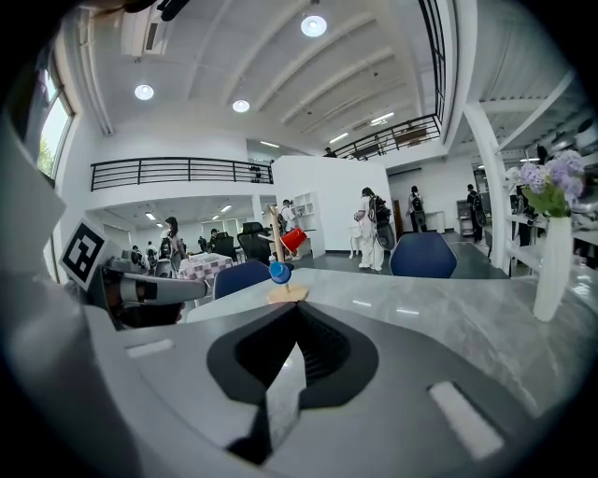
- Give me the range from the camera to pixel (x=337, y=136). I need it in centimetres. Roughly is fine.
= 706
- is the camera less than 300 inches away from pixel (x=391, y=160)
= yep
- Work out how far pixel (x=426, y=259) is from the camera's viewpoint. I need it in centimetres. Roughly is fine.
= 74
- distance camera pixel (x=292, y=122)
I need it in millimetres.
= 5893
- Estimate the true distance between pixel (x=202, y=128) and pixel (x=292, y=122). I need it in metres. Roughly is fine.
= 4.16
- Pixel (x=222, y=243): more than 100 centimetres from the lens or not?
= yep
